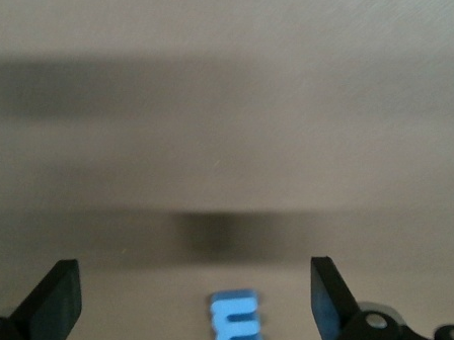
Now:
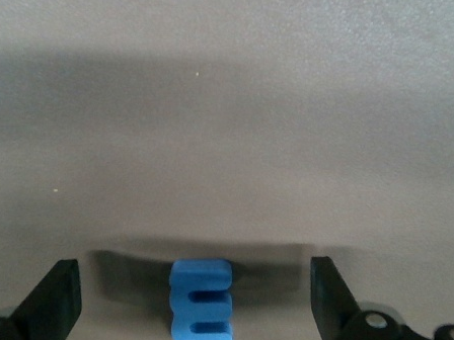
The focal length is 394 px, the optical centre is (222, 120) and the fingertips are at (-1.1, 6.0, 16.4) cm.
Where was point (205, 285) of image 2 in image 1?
[238, 311]
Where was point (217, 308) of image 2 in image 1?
[248, 325]
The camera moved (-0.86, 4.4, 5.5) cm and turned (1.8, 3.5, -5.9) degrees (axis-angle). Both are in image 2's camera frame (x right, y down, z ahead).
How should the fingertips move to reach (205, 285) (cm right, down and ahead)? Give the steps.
Same point in image 1: (238, 311)
Lens distortion: small
With the camera's turn undone = (238, 311) rotated by (-1.8, -3.5, 5.9) degrees = (193, 326)
Parallax in y = 326 - 285 = 41 px
Pixels from centre = 326 - 120 = 206 px
Depth = (focal length · move down - pixels from centre · move ahead) / parallax = (394 · 4.4 - 206 · 5.5) / 41 = (1733.6 - 1133) / 41 = 600.6 / 41 = 14.6 cm
Right of the camera = (x - centre x) · depth / focal length = (205 - 222) · 14.6 / 394 = -0.6 cm
Down from the camera = (y - centre y) · depth / focal length = (285 - 120) · 14.6 / 394 = 6.1 cm
Offset = (right, down, depth) - fingertips = (-0.6, 6.1, 14.6) - (-1.1, 6.0, 16.4) = (0.5, 0.1, -1.8) cm
Between the fingers? yes
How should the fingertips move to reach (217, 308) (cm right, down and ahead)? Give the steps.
Same point in image 1: (248, 325)
Lens distortion: small
With the camera's turn undone = (248, 325) rotated by (-1.8, -3.5, 5.9) degrees = (202, 341)
Parallax in y = 341 - 308 = 33 px
Pixels from centre = 341 - 120 = 221 px
Depth = (focal length · move down - pixels from centre · move ahead) / parallax = (394 · 4.4 - 221 · 5.5) / 33 = (1733.6 - 1215.5) / 33 = 518.1 / 33 = 15.7 cm
Right of the camera = (x - centre x) · depth / focal length = (217 - 222) · 15.7 / 394 = -0.2 cm
Down from the camera = (y - centre y) · depth / focal length = (308 - 120) · 15.7 / 394 = 7.5 cm
Offset = (right, down, depth) - fingertips = (-0.2, 7.5, 15.7) - (-1.1, 6.0, 16.4) = (0.9, 1.5, -0.7) cm
Between the fingers? maybe
